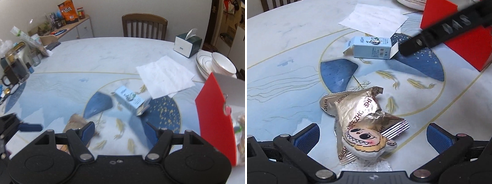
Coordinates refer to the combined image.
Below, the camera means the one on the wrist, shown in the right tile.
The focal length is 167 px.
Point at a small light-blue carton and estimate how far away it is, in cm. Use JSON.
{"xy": [372, 47], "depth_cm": 30.4}
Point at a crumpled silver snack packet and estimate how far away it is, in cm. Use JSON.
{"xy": [362, 121], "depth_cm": 19.5}
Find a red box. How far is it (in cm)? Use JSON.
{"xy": [473, 46], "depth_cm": 32.3}
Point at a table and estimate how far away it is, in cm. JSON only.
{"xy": [264, 43], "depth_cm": 34.3}
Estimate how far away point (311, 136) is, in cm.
11.7
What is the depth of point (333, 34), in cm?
37.6
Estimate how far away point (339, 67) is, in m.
0.304
